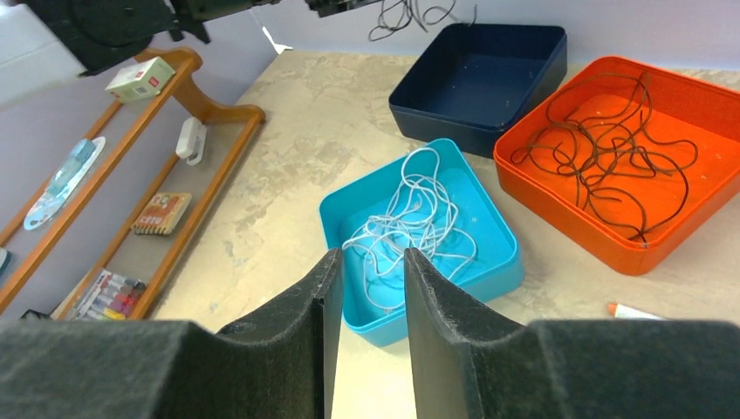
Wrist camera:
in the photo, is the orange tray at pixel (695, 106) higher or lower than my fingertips higher
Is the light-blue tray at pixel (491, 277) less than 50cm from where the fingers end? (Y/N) Y
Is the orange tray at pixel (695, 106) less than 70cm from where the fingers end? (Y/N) Y
